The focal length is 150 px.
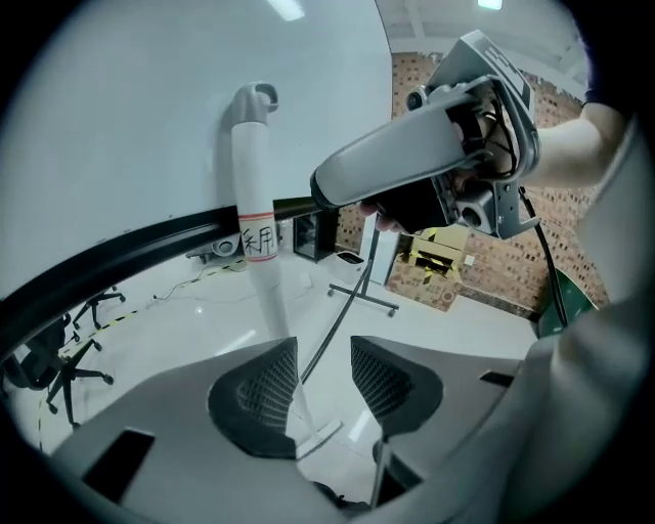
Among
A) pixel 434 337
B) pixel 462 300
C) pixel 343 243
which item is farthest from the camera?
pixel 343 243

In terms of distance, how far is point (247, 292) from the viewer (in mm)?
1196

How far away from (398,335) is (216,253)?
1.74 m

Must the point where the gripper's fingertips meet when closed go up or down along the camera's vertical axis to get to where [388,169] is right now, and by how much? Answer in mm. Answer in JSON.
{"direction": "up", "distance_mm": 91}

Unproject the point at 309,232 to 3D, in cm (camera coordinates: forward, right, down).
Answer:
(166.6, -14.1, -24.6)

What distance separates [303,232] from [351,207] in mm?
634

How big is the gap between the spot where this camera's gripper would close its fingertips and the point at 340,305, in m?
1.12

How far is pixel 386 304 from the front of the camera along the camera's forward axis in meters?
1.07

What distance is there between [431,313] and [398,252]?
614 millimetres

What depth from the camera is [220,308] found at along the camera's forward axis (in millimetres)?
999

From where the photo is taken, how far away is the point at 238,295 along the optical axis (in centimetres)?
115.2

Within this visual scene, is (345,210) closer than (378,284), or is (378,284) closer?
(378,284)

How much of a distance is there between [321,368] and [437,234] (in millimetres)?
1232

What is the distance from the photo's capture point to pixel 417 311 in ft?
3.68

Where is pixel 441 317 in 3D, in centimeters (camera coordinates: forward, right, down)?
(104.8, 98.8, 52.0)

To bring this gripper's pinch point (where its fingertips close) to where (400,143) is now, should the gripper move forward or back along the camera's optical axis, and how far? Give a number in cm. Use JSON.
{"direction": "back", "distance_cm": 5.6}

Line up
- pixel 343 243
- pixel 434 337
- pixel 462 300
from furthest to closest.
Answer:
1. pixel 343 243
2. pixel 462 300
3. pixel 434 337

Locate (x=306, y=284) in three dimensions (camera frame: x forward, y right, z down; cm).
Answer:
(136.7, -14.4, 25.7)

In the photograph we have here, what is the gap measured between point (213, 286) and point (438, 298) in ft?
6.43

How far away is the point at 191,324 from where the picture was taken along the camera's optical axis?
818 millimetres

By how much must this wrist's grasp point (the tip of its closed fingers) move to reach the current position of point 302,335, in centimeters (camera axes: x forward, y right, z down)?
(79.1, -13.4, 44.7)

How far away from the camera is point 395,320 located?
103.8 cm

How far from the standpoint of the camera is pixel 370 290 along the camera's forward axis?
136.1 centimetres

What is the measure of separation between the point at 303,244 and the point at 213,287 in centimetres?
102.2

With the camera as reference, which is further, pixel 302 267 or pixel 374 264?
pixel 302 267

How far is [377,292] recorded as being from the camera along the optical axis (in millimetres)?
1343
